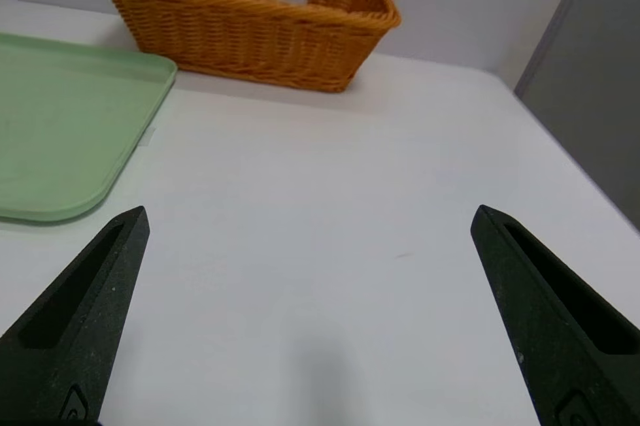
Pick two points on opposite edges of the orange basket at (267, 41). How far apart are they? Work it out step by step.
True span ≈ 23.9 cm
Edge pixels: (138, 46), (374, 46)
Span in the image = 374 − 138 = 236 px
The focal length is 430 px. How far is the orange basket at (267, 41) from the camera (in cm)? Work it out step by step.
Depth = focal length × true span / span in the image = 430 × 23.9 / 236 = 43.5 cm
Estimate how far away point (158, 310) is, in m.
0.220
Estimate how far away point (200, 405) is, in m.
0.185
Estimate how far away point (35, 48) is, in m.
0.438
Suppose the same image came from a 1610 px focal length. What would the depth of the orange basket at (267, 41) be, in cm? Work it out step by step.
Depth = focal length × true span / span in the image = 1610 × 23.9 / 236 = 163.0 cm
